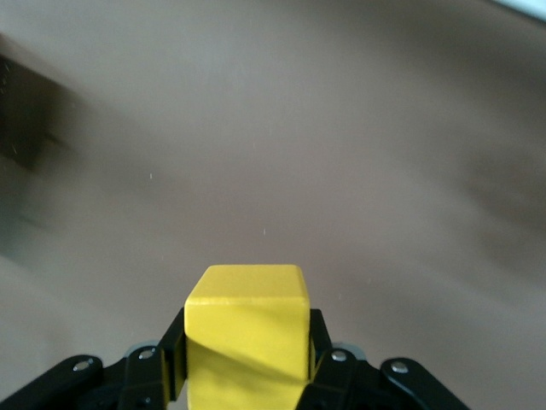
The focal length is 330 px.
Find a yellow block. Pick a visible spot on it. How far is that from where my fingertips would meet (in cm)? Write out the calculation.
Where the fingertips would meet: pixel (253, 326), depth ≈ 16.4 cm
Yellow block: pixel (245, 311), depth ≈ 13.1 cm
Ahead = object depth − fingertip depth = 13.1 − 16.4 = -3.3 cm
Right of the fingertips ≈ -0.1 cm
Down from the fingertips ≈ -1.8 cm
Total distance = √(ahead² + right² + down²) = √((-3.3)² + (-0.1)² + (-1.8)²) = 3.8 cm
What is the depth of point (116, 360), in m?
0.647
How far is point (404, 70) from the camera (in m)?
0.486
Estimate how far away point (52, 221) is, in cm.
61.9
